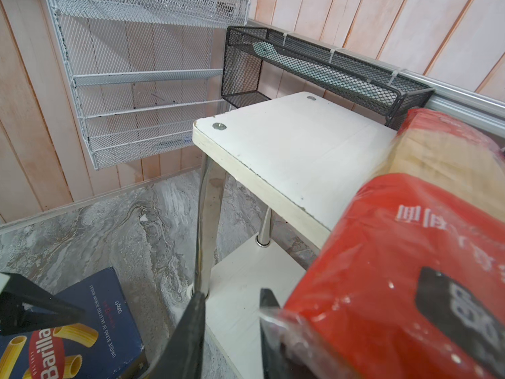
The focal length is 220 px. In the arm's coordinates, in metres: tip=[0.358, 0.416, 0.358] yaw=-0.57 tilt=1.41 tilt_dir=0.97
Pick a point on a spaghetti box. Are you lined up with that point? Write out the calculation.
Spaghetti box: pixel (96, 348)
Where the gripper would land, going straight down: (228, 302)
Gap right in the image ≈ -0.134 m
Gap up in the image ≈ 0.065 m, ignoring height (the point only appears below the landing spot because of the viewpoint)
Image right, in the arm's axes = (cos(yaw), sin(yaw)) = (cos(-0.57), sin(-0.57)) = (0.842, -0.540)
Image up, in the arm's axes = (-sin(yaw), cos(yaw)) = (0.540, 0.842)
Move = gap right · image right + gap up · image up = -0.134 · (0.842, -0.540) + 0.065 · (0.540, 0.842) = (-0.078, 0.127) m
New position = tip + move = (0.358, 0.416) + (-0.078, 0.127) = (0.280, 0.543) m
Length of the move = √((-0.078)² + 0.127²) = 0.149 m
Lined up (within 0.02 m)? 0.149 ≥ 0.02, so no
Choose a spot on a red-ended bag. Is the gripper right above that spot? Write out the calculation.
Red-ended bag: pixel (411, 258)
Where the gripper would land, going straight down: (228, 302)
Gap right in the image ≈ 0.056 m
Gap up in the image ≈ -0.003 m
Image right, in the arm's axes = (cos(yaw), sin(yaw)) = (cos(-0.57), sin(-0.57)) = (0.842, -0.540)
Image up, in the arm's axes = (-sin(yaw), cos(yaw)) = (0.540, 0.842)
Move = gap right · image right + gap up · image up = 0.056 · (0.842, -0.540) + (-0.003) · (0.540, 0.842) = (0.046, -0.033) m
New position = tip + move = (0.358, 0.416) + (0.046, -0.033) = (0.404, 0.383) m
Length of the move = √(0.046² + (-0.033)²) = 0.057 m
Lined up (within 0.02 m)? 0.057 ≥ 0.02, so no
